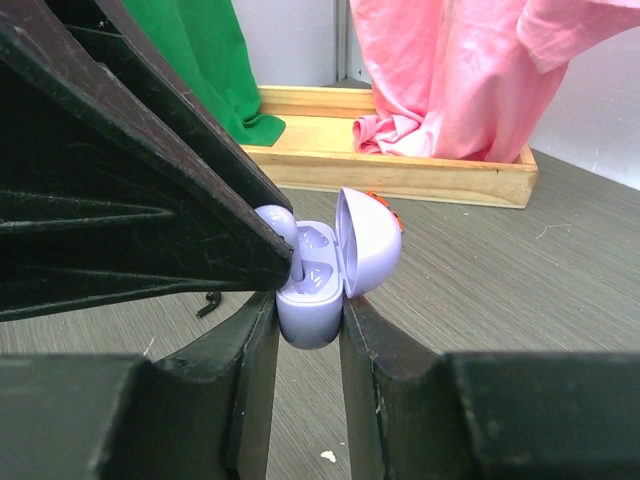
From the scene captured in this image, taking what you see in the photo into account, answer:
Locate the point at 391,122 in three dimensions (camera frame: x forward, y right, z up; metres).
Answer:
(0.590, 0.116, 0.184)

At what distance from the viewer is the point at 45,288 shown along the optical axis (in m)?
0.09

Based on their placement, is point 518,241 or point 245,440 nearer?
point 245,440

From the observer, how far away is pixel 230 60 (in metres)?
0.62

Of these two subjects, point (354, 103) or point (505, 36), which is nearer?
point (505, 36)

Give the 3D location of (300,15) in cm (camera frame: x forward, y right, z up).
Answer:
(77.2, -2.8, 45.3)

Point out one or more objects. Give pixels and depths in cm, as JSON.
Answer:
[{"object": "open lilac charging case", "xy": [312, 301], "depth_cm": 11.0}]

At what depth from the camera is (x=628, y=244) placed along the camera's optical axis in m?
0.42

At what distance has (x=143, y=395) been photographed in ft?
0.14

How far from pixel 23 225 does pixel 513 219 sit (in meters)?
0.48

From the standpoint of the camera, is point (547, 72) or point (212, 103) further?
point (212, 103)

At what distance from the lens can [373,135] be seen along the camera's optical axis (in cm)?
56.3

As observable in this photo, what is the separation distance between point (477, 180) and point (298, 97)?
1.142 ft

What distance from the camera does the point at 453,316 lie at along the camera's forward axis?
354 millimetres

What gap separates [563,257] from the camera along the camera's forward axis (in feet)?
1.33

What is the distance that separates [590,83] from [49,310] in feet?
2.11

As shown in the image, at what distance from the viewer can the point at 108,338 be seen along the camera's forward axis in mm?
348
